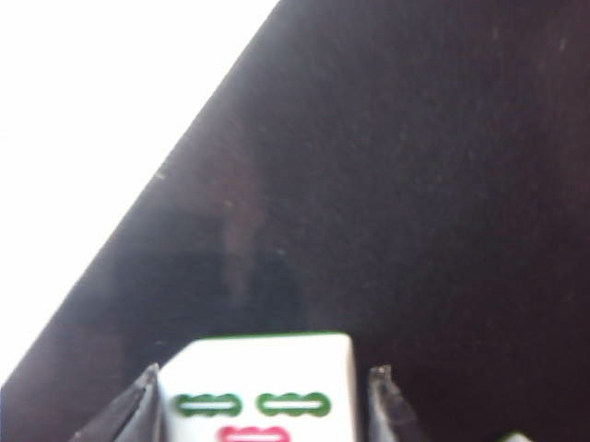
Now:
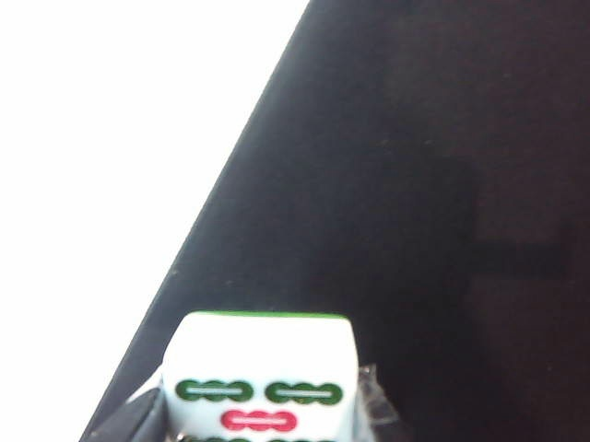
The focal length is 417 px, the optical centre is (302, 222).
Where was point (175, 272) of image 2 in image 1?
[165, 181]
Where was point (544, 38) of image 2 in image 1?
out of view
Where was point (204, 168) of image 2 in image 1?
[230, 47]
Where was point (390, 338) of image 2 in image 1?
[436, 333]
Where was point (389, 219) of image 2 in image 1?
[475, 161]
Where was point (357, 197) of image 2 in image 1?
[434, 120]
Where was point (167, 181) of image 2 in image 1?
[178, 57]
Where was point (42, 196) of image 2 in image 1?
[25, 53]
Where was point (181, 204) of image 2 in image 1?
[190, 92]
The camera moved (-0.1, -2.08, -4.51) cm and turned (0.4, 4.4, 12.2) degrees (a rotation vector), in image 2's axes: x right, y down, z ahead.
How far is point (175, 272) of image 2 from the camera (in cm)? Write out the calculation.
Match in image 1: (165, 181)
Lens distortion: small
With the camera's turn undone = (165, 181) rotated by (-0.4, -4.4, -12.2) degrees = (123, 217)
Disparity in y = 217 - 272 = -55 px
Pixels from centre = 217 - 222 = -5 px
Depth = (focal length · move down - pixels from centre · move ahead) / disparity = (417 · (-2.08) - (-5) · (-4.51)) / (-55) = (-867.36 - 22.55) / (-55) = -889.91 / (-55) = 16.2 cm
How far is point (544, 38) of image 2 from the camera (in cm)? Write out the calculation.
Match in image 1: out of view, so can't triangulate
Depth ≈ 13.7 cm
